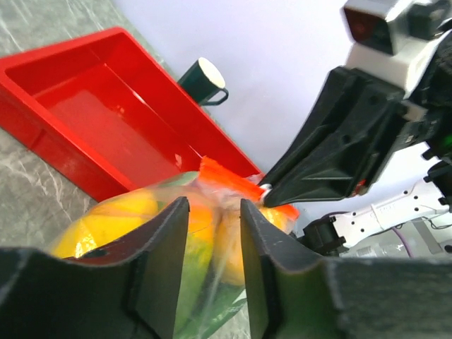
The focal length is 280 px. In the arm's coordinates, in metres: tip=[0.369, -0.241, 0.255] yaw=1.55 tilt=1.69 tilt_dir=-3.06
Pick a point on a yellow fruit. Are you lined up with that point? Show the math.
Yellow fruit: at (228, 260)
Where the gripper would land, going straight down: (50, 321)
Offset right in the picture: about 0.056 m
Offset up in the picture: about 0.008 m
Picture right, in the arm's axes = (cos(yaw), sin(yaw)) = (cos(1.55), sin(1.55)) = (0.021, 1.000)
Picture up, in the arm's axes = (-sin(yaw), cos(yaw)) = (-1.000, 0.021)
Move = offset right * picture right + offset up * picture up = 0.056 * (0.021, 1.000) + 0.008 * (-1.000, 0.021) = (-0.007, 0.056) m
Target = tip + move = (0.369, -0.241) + (-0.007, 0.056) = (0.362, -0.185) m
Length of the move = sqrt((-0.007)^2 + 0.056^2) = 0.056 m
Lined up (within 0.02 m)? 0.056 >= 0.02, so no
